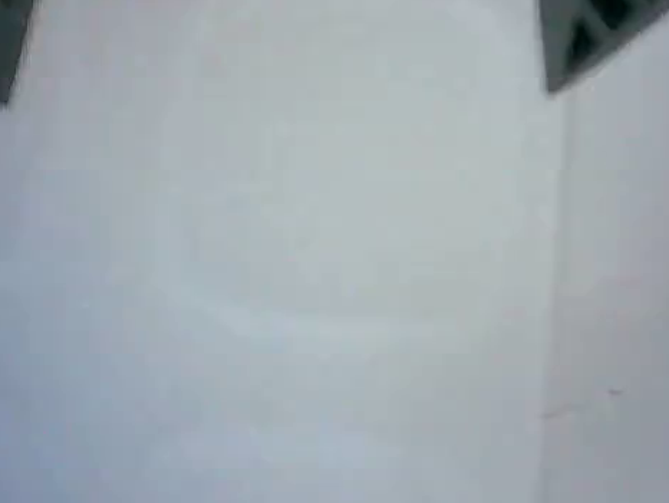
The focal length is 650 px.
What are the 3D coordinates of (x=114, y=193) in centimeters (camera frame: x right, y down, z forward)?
(-6.8, -1.8, 19.8)

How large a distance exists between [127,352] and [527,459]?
0.13 metres

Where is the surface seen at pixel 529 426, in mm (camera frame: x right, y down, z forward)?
(63, 56, 219)

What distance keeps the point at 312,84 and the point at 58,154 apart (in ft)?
0.27

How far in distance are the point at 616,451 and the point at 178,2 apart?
0.20 m

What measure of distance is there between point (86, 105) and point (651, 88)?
0.17 metres

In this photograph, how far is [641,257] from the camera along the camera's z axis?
8.46 inches

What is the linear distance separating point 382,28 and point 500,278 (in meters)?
0.09

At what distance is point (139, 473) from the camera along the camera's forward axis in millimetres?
211

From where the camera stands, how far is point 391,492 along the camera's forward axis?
218mm

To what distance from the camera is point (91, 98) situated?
0.19 metres

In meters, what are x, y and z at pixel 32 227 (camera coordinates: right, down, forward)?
(-0.093, -0.007, 0.198)

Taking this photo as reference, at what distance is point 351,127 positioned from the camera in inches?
7.94

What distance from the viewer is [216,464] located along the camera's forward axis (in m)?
0.21

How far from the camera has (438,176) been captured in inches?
8.11

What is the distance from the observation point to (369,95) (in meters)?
0.20

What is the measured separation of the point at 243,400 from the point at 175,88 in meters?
0.10

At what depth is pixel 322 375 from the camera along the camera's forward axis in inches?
8.33
